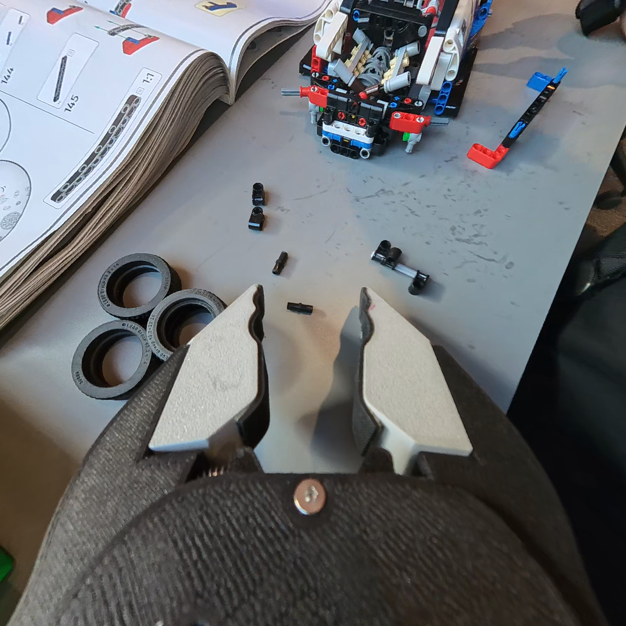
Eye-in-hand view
distance camera the point at <211, 168>
Approx. 20.1 centimeters
distance camera the point at <418, 96>
Approx. 21.3 centimeters
distance camera the point at <10, 454>
Approx. 13.6 centimeters
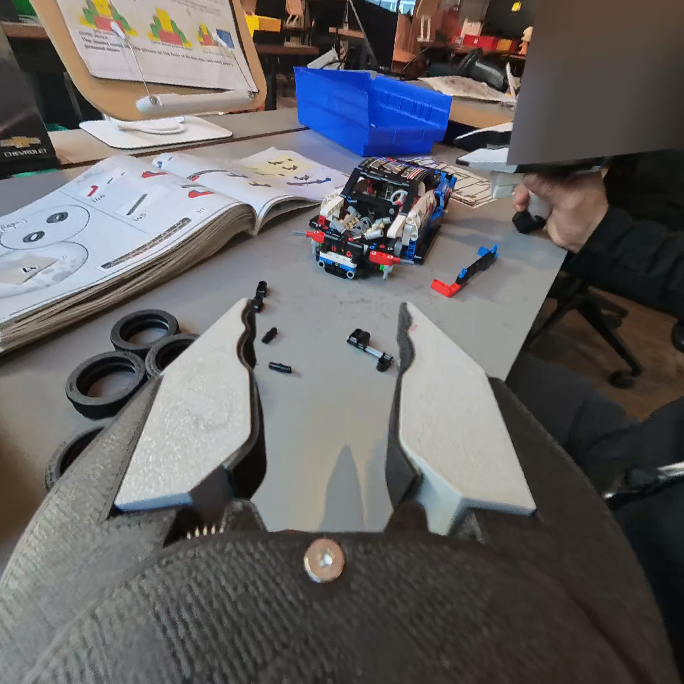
distance camera the point at <492, 471>
Approx. 6.9 centimeters
distance camera the point at <670, 610>
Approx. 17.6 centimeters
distance camera the point at <62, 454>
Approx. 14.8 centimeters
